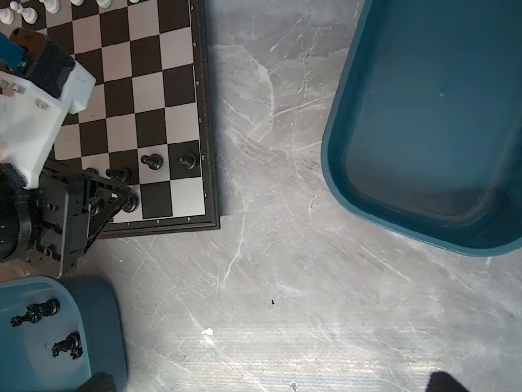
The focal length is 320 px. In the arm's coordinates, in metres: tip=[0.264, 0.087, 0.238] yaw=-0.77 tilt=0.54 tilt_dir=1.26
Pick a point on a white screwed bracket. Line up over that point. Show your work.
White screwed bracket: pixel (27, 112)
Where the gripper would land: (325, 263)
Gap right in the image: about -0.184 m
Gap up in the image: about 0.110 m
Image right, in the arm's axes = (cos(yaw), sin(yaw)) = (cos(-0.77), sin(-0.77)) = (0.718, -0.696)
Image up, in the arm's axes = (-sin(yaw), cos(yaw)) = (0.696, 0.718)
Move = gap right * image right + gap up * image up = -0.184 * (0.718, -0.696) + 0.110 * (0.696, 0.718) = (-0.056, 0.207) m
New position = tip + move = (0.264, 0.087) + (-0.056, 0.207) = (0.208, 0.294) m
Distance to move = sqrt((-0.056)^2 + 0.207^2) = 0.214 m
Lined up already (within 0.02 m)? 0.214 >= 0.02, so no
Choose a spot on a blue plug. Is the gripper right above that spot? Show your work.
Blue plug: pixel (1, 46)
Where the gripper would land: (325, 263)
Gap right in the image: about -0.178 m
Gap up in the image: about 0.142 m
Image right, in the arm's axes = (cos(yaw), sin(yaw)) = (cos(-0.77), sin(-0.77)) = (0.718, -0.696)
Image up, in the arm's axes = (-sin(yaw), cos(yaw)) = (0.696, 0.718)
Move = gap right * image right + gap up * image up = -0.178 * (0.718, -0.696) + 0.142 * (0.696, 0.718) = (-0.029, 0.226) m
New position = tip + move = (0.264, 0.087) + (-0.029, 0.226) = (0.235, 0.313) m
Distance to move = sqrt((-0.029)^2 + 0.226^2) = 0.228 m
Lined up (within 0.02 m)? 0.228 >= 0.02, so no
